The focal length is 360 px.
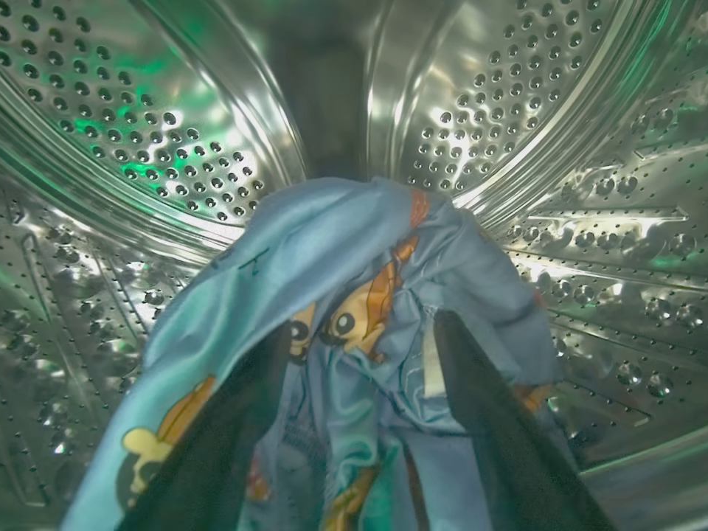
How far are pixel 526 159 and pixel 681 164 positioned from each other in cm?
10.7

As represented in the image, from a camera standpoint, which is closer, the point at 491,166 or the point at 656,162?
the point at 656,162

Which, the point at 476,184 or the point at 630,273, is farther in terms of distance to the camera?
the point at 476,184

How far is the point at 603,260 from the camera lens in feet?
0.786

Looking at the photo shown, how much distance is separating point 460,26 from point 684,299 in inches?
8.57

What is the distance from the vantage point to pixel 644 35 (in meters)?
0.222

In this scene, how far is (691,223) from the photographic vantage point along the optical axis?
19.9 centimetres

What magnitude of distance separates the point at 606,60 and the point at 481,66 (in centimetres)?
9.0

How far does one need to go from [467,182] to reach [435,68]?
0.100 meters

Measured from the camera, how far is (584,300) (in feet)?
0.793

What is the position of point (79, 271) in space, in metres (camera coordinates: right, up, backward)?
(-0.193, -0.004, -0.259)

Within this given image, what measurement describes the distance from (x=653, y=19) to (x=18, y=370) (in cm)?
44.6

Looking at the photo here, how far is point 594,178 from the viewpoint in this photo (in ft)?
0.850

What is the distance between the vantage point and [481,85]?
0.261 m

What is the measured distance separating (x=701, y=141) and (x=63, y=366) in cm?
40.6

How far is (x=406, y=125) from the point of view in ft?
0.922

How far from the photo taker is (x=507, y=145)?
290mm

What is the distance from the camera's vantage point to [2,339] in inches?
8.18

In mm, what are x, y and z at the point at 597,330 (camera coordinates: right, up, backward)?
(159, -43, -227)

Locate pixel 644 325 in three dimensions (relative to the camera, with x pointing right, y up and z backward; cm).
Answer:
(17.4, -3.6, -20.6)
